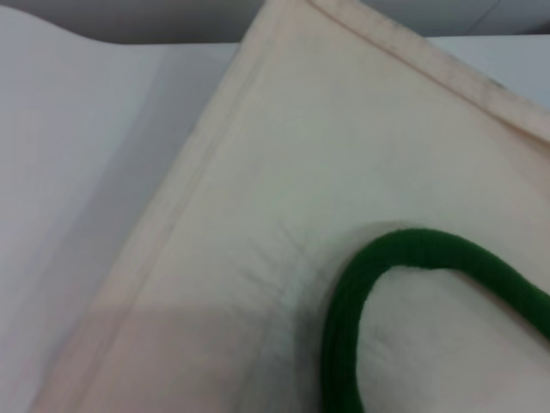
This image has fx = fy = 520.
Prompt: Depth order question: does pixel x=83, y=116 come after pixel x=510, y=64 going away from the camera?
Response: no

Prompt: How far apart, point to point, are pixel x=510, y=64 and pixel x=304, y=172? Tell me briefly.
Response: 213 millimeters or so.

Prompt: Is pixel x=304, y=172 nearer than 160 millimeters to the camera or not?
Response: no

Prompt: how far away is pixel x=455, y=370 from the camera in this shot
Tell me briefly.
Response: Maybe 206 millimeters.

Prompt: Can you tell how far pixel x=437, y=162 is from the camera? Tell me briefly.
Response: I'd say 226 millimeters.

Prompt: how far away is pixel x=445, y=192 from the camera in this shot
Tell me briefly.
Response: Estimated at 224 millimeters.

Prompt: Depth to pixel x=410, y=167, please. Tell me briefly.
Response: About 222 millimeters from the camera.

